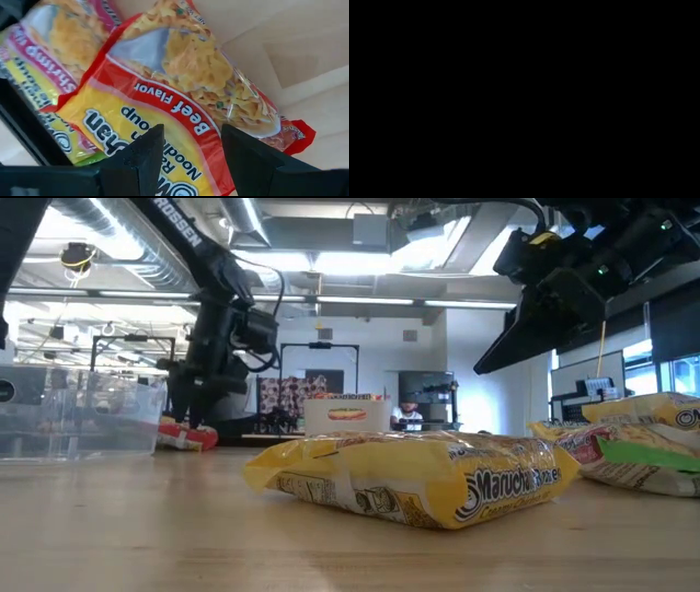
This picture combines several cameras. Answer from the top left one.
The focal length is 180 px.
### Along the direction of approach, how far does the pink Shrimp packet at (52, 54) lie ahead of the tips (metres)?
Approx. 0.036m.

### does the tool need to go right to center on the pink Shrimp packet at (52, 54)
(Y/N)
N.

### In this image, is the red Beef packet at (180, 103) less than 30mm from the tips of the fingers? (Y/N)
Y.

